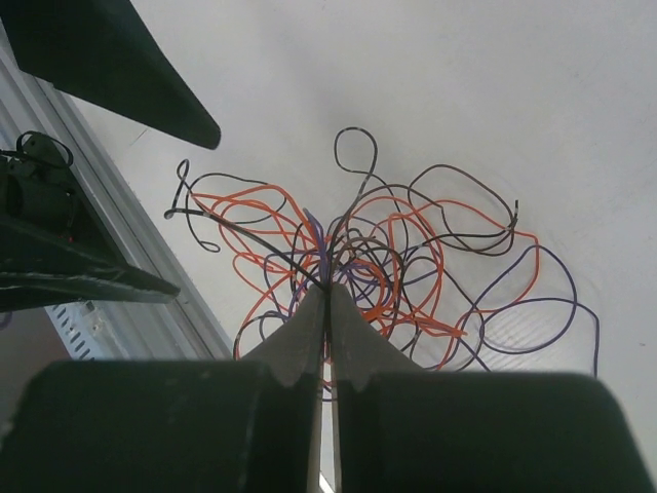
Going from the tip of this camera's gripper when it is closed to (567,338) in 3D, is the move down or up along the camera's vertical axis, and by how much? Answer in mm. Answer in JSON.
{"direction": "down", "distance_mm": 46}

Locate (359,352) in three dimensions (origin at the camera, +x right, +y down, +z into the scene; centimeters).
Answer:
(0.6, 2.2, 8.5)

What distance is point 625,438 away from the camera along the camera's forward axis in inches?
1.21

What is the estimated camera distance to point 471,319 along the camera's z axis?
310mm

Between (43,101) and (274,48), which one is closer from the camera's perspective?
(274,48)

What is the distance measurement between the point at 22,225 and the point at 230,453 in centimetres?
10.5

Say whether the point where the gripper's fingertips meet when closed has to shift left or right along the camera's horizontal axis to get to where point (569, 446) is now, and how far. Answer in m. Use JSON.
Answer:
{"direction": "right", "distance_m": 0.019}

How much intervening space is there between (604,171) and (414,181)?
0.137 m

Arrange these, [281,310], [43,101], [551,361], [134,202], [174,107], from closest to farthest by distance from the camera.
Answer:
[174,107] → [551,361] → [281,310] → [134,202] → [43,101]

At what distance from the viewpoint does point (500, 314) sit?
304mm

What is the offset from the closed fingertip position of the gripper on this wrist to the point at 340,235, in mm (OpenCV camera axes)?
(10, -31, 196)

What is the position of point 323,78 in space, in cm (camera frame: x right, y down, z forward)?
(-0.5, -15.6, 35.9)

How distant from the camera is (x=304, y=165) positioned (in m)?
0.360

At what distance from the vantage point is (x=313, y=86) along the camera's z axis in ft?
1.187

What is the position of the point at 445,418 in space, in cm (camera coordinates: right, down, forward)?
(0.9, 1.3, 3.1)

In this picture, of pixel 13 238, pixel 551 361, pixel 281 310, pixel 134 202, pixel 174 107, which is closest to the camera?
pixel 13 238

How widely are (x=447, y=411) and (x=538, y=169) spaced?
31.9 centimetres

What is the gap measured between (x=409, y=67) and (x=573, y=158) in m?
0.149

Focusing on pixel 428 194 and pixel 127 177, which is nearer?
pixel 428 194

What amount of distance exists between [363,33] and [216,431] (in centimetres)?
38.4

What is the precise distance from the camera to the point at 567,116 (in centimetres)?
29.9

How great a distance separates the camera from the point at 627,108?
0.943 feet

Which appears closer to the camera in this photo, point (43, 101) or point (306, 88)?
point (306, 88)

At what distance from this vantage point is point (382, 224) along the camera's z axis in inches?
13.21

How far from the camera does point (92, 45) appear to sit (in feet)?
0.459

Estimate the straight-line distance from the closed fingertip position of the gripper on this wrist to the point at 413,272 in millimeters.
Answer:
189

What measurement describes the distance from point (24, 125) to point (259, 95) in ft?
1.006
